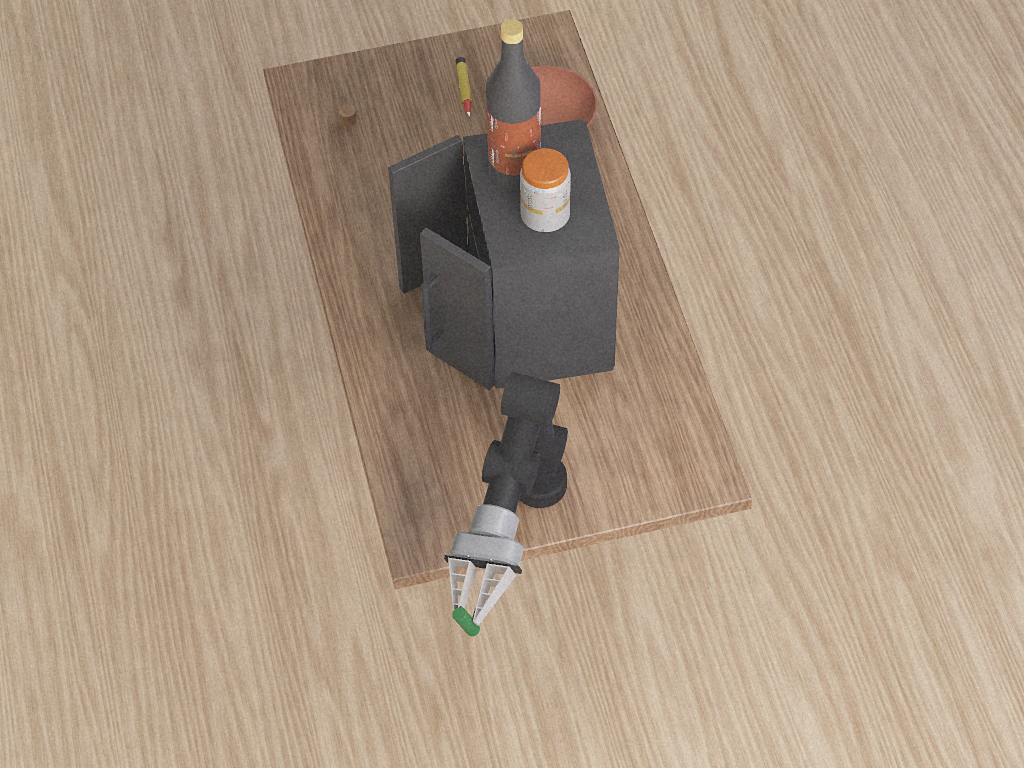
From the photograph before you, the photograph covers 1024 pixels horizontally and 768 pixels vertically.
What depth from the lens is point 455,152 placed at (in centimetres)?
323.2

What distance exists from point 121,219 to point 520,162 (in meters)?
1.60

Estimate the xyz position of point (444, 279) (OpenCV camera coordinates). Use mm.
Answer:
(-98, -151, 3169)

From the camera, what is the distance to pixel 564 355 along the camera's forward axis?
3283mm

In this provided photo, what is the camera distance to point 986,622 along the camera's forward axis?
12.854 feet

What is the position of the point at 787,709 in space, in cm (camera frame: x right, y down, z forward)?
(48.2, 56.9, 382.5)

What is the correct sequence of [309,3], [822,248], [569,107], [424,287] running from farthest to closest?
[309,3], [822,248], [569,107], [424,287]

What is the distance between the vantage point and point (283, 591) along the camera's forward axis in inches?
156.51

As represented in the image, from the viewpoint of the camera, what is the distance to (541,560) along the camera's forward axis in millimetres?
4005

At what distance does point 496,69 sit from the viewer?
9.838ft

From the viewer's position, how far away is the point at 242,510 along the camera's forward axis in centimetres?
407.6

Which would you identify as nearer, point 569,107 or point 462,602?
point 462,602

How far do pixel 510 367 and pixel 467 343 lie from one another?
77 millimetres

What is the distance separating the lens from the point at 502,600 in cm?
395.8

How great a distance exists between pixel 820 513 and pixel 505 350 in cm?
103.7

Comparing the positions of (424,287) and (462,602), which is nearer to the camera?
(462,602)

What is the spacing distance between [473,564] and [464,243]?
2.101 ft
